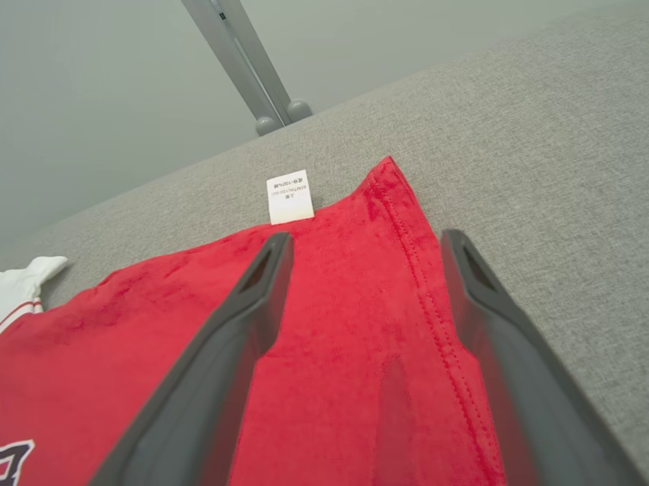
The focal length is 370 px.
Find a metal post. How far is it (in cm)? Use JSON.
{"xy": [224, 32], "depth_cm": 54.9}
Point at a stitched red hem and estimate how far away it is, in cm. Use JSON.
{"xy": [428, 304], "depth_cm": 16.4}
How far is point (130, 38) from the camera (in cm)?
51.6
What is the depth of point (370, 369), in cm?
15.5
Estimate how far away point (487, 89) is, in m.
0.273
